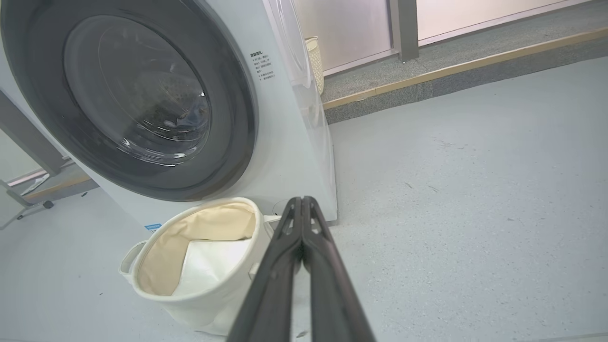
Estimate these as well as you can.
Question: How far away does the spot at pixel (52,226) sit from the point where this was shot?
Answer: 1353 mm

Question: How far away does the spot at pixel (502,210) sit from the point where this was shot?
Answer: 548 mm

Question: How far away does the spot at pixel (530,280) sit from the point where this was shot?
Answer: 422 mm

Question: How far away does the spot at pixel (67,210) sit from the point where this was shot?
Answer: 1469 mm

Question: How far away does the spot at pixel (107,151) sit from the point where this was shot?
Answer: 530 mm

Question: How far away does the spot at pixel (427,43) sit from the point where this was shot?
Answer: 1187 mm

